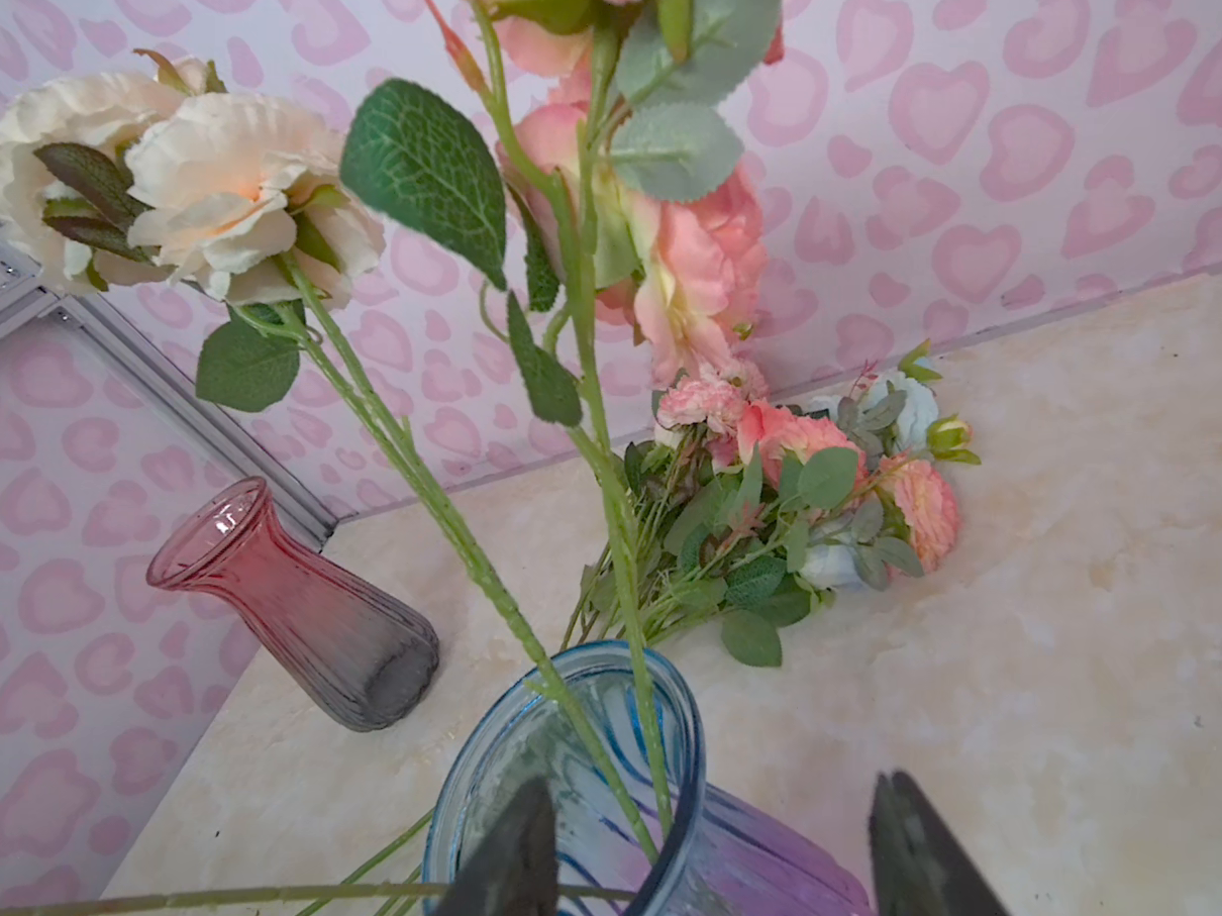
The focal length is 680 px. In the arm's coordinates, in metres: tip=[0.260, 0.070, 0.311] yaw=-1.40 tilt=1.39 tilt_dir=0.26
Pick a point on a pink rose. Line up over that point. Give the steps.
Pink rose: at (913, 480)
Going straight down, the gripper lands: below the image
Offset right in the image: about 0.036 m
Offset up in the image: about 0.284 m
Image right, in the arm's axes = (cos(yaw), sin(yaw)) = (cos(-1.40), sin(-1.40)) = (0.170, -0.985)
Image up, in the arm's axes = (-sin(yaw), cos(yaw)) = (0.985, 0.170)
Move = offset right * image right + offset up * image up = 0.036 * (0.170, -0.985) + 0.284 * (0.985, 0.170) = (0.286, 0.013) m
Goal = tip + move = (0.260, 0.070) + (0.286, 0.013) = (0.546, 0.083) m
Distance to move = sqrt(0.286^2 + 0.013^2) = 0.286 m
Lined up already (within 0.02 m)? 0.286 >= 0.02, so no
